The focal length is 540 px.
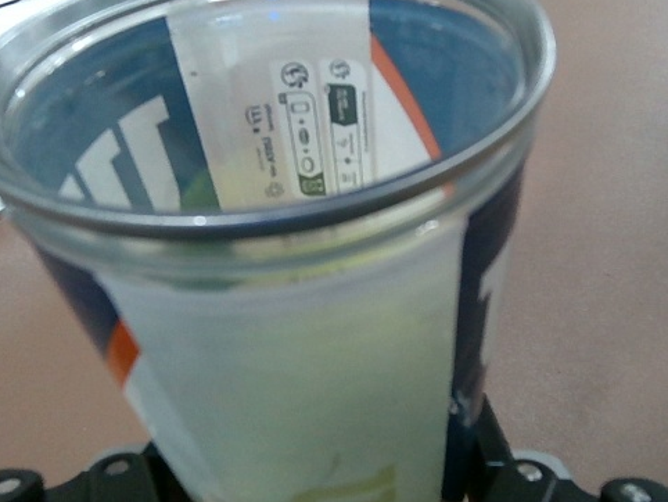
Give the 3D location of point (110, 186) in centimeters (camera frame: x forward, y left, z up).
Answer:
(13.1, 5.3, 1.5)

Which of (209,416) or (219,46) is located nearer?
(209,416)

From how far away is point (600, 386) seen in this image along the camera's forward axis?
9.76 inches

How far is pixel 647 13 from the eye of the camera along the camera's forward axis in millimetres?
509

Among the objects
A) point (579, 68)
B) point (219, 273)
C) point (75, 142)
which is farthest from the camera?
point (579, 68)

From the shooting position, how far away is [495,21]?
10.5cm

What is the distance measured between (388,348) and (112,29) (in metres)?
0.098

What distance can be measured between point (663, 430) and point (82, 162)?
0.817ft

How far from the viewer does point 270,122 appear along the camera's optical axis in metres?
0.149

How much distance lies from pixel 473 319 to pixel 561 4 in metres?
0.572

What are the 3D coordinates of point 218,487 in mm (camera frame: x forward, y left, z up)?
(104, 22, -44)

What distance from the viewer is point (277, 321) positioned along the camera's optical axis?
7.1 centimetres

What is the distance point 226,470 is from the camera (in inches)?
3.83

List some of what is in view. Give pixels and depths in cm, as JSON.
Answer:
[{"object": "can", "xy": [300, 309], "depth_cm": 7.1}]

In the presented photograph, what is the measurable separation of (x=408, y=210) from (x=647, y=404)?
0.756ft

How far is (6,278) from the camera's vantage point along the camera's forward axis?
340 mm

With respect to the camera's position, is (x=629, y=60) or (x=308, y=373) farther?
(x=629, y=60)

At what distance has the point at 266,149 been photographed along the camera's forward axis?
15.3 centimetres
